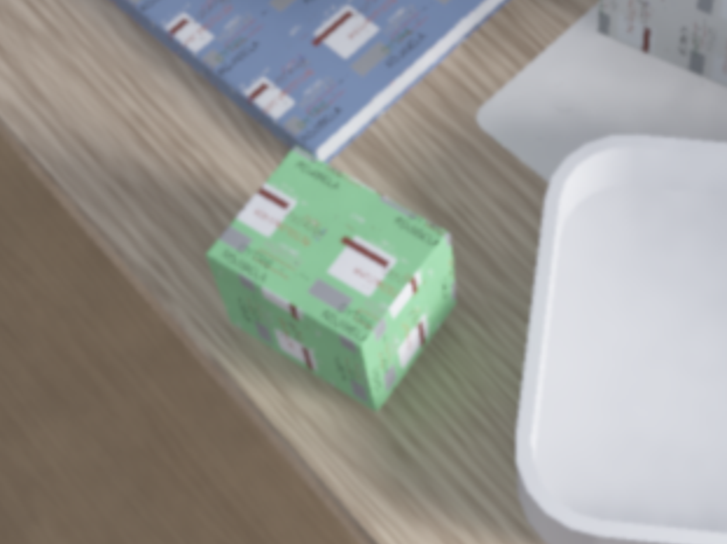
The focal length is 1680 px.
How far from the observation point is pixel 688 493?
0.696 metres

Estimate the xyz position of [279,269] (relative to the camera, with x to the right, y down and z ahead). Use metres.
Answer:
(-0.034, -0.001, 0.689)

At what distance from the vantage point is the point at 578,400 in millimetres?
719

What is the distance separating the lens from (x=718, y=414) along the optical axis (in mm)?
710

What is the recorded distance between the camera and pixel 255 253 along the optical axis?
69.4cm

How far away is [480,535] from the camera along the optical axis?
27.56 inches

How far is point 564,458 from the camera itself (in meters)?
0.708

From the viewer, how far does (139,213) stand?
785 millimetres

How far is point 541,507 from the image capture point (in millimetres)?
664
